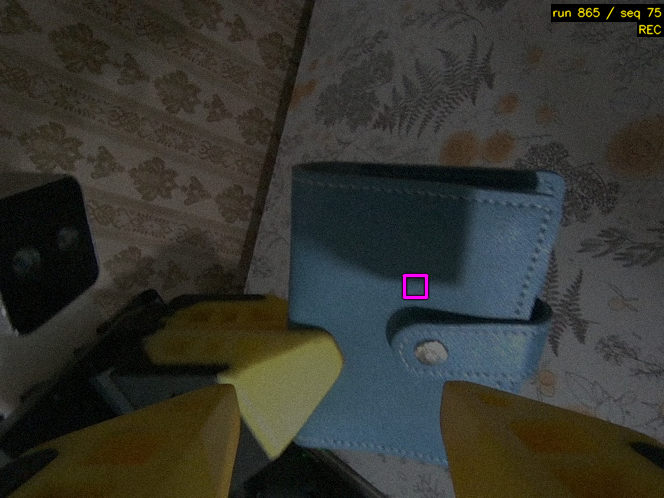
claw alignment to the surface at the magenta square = 2.3 cm to the right, then 1.1 cm up
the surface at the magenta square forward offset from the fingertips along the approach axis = 3.5 cm
